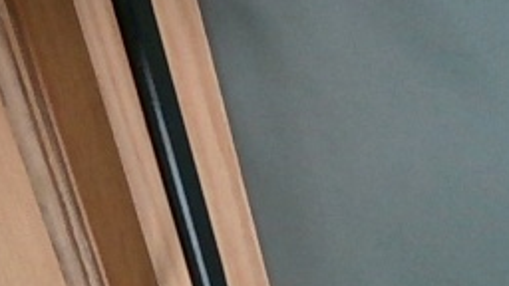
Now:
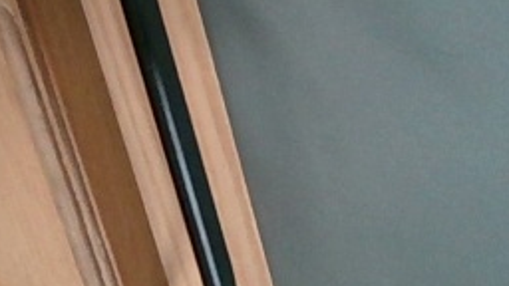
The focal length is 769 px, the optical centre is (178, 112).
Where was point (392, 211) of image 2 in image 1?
[393, 213]
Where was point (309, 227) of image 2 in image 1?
[307, 228]
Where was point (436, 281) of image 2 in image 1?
[437, 285]
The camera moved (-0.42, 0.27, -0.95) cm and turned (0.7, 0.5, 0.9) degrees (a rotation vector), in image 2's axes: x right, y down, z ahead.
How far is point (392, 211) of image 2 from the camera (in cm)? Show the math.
Match in image 1: (393, 213)
Lens distortion: small
With the camera's turn undone = (393, 213) rotated by (-0.7, -0.5, -0.9) degrees = (388, 219)
Parallax in y = 219 - 211 = 8 px, too small to triangulate
Depth by eye ≈ 36.7 cm
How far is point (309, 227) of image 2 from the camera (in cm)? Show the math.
Match in image 1: (307, 228)
Lens distortion: small
With the camera's turn undone = (307, 228) rotated by (-0.7, -0.5, -0.9) degrees = (302, 235)
Parallax in y = 235 - 227 = 8 px, too small to triangulate
Depth by eye ≈ 38.7 cm
